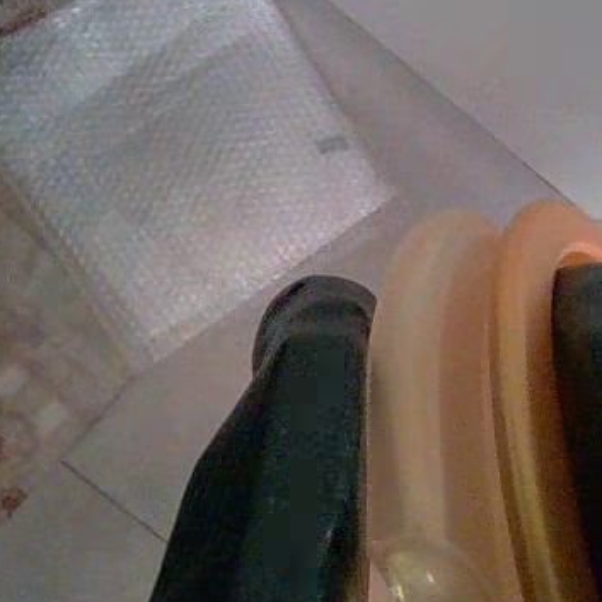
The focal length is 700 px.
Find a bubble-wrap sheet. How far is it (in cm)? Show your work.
Location: (162, 121)
Edges: (78, 2), (272, 281)
Size in pixels = √((272 - 78)² + (281 - 2)²) = 340 px
Physical size ≈ 28.1 cm
Distance = focal length · physical size / size in pixels = 700 · 28.1 / 340 = 57.9 cm
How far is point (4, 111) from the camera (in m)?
0.570
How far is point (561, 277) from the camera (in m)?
0.088
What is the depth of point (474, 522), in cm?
6.4
